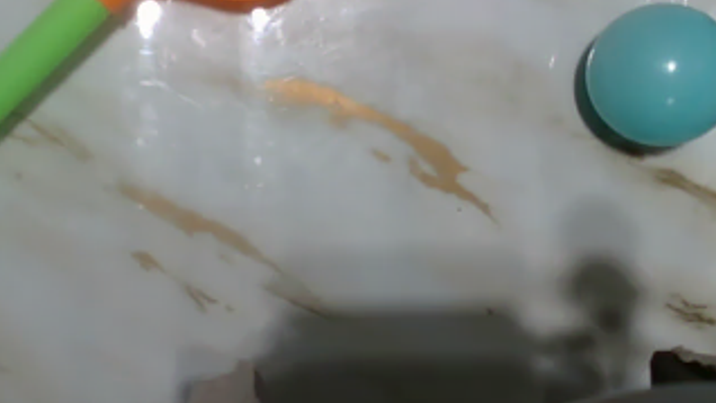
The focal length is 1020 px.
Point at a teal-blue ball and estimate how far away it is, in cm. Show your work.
Location: (665, 68)
Edge pixels: (609, 127), (714, 22)
Size in pixels = sqrt((714 - 609)**2 + (127 - 22)**2) = 148 px
Real size ~ 5.4 cm
Distance from the camera = focal length * real size / size in pixels = 1020 * 5.4 / 148 = 37.2 cm
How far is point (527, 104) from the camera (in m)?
0.43
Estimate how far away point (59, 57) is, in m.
0.40
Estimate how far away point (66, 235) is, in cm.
43.1
